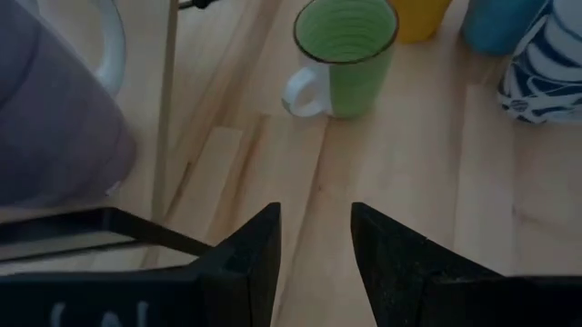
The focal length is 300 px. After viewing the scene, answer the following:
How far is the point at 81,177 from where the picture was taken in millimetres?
136

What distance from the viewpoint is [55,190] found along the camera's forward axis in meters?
0.129

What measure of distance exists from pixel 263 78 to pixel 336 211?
0.624ft

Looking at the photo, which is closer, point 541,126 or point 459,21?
point 541,126

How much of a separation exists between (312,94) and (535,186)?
223mm

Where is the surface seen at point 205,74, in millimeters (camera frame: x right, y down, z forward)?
(-114, -120, 385)

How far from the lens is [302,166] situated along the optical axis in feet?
1.024

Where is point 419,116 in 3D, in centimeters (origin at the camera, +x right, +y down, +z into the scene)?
(13.5, -5.3, 31.4)

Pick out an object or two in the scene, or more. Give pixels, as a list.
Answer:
- green mug (350,54)

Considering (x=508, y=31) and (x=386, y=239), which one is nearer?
(x=386, y=239)

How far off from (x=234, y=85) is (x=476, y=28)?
0.283 m

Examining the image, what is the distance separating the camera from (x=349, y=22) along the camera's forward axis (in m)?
0.274

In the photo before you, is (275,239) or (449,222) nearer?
(275,239)

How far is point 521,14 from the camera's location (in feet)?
0.900

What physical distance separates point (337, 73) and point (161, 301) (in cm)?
22.8

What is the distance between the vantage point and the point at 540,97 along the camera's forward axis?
252 millimetres

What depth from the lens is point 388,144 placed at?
0.307 meters

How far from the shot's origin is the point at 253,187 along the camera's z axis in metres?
0.311
